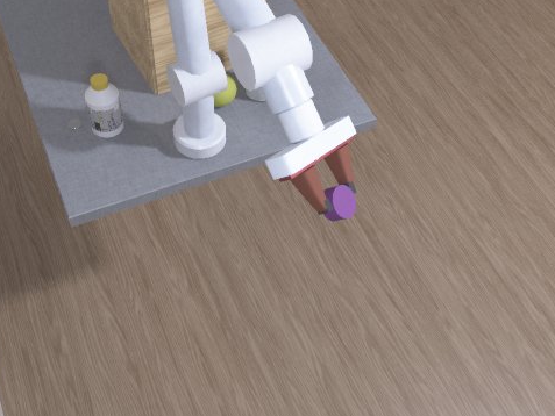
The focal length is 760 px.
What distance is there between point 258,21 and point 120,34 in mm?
696

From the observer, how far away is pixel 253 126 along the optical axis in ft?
4.641

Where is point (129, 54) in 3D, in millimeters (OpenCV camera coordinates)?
(-297, -309, 1506)

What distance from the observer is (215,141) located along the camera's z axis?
134.4 centimetres

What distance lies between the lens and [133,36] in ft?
4.673

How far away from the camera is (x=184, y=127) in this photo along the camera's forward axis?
134.4cm

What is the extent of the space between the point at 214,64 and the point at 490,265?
4.061 feet

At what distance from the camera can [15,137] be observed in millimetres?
2357

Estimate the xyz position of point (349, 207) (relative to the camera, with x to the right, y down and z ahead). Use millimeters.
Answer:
(90, -1, 943)

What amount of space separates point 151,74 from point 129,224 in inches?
33.65

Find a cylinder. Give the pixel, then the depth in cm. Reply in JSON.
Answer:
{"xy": [340, 202], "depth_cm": 93.3}

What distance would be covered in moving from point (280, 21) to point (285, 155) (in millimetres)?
162

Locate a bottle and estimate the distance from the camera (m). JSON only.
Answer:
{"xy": [104, 107], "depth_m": 1.318}

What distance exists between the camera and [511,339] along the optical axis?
203.6 centimetres

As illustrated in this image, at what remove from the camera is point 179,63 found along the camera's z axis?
3.986 ft

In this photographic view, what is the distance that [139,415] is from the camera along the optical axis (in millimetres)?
1877
